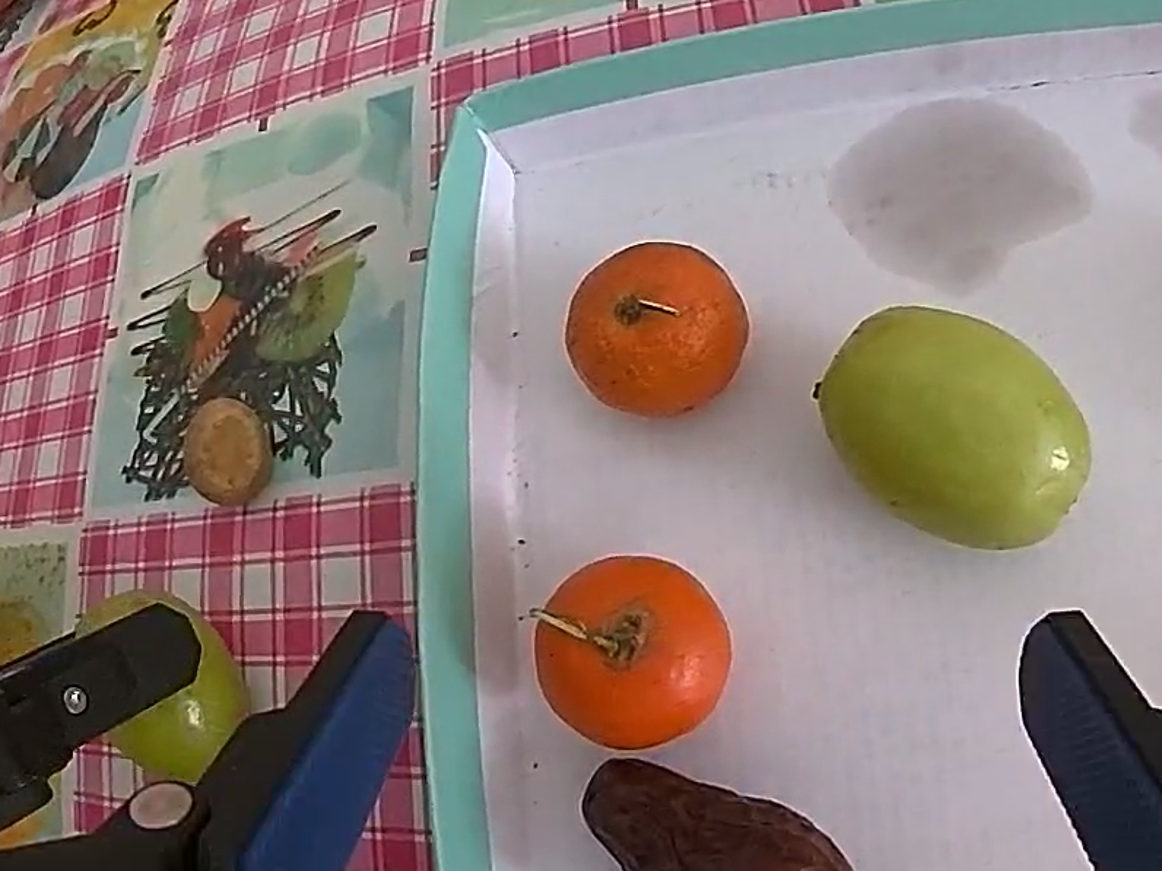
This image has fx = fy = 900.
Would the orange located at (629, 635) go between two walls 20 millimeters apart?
No
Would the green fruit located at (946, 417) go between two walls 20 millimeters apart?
No
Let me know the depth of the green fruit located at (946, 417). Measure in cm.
14.9 centimeters
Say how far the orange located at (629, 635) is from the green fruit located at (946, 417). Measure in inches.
2.6 inches
